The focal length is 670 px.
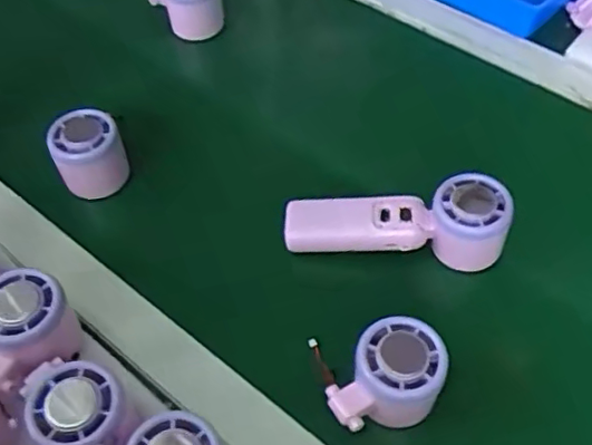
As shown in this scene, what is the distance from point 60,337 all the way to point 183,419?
11.4cm

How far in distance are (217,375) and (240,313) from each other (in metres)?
0.207

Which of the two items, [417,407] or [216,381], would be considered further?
[216,381]

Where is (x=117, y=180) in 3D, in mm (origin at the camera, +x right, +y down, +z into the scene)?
(-150, -36, 560)

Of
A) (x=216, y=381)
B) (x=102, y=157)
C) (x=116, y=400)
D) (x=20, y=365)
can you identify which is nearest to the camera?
(x=116, y=400)

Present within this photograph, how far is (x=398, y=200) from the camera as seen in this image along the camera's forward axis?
0.517 m

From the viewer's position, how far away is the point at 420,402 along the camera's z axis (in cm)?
41.7

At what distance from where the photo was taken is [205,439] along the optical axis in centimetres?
37.8

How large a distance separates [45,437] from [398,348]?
21.6 centimetres

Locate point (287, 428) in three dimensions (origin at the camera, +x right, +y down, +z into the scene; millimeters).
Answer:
(-6, 139, 455)

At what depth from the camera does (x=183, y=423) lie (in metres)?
0.381

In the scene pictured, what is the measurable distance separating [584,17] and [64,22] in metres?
0.653

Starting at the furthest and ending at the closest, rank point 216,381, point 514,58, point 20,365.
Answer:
point 514,58, point 216,381, point 20,365

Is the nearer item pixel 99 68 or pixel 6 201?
pixel 6 201

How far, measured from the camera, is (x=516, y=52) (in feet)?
2.206

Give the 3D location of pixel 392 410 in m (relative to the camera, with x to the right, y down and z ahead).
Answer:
(0.062, 0.121, 0.432)

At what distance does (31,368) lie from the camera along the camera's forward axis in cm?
43.7

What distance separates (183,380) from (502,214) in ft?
0.847

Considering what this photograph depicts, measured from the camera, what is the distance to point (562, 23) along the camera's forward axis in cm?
70.0

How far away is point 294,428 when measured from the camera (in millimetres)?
455

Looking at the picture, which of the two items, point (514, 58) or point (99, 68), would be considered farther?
point (99, 68)

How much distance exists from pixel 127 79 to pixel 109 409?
0.588m

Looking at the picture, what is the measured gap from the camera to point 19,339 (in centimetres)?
42.0
